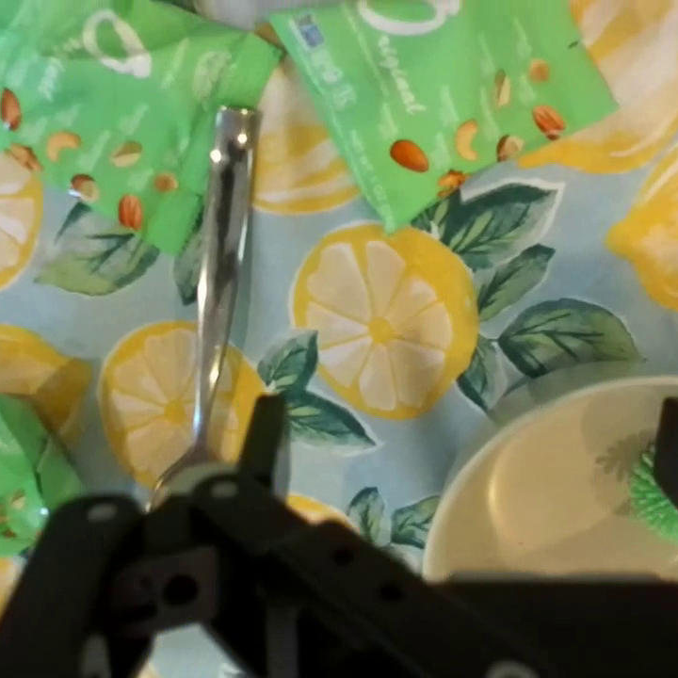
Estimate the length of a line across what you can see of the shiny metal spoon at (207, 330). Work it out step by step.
Actual size ≈ 15.4 cm
Edge pixels: (184, 469), (246, 109)
Size in pixels = sqrt((246 - 184)^2 + (469 - 109)^2) = 365 px
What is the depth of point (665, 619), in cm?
8.8
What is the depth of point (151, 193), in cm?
26.2
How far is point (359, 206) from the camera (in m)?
0.263
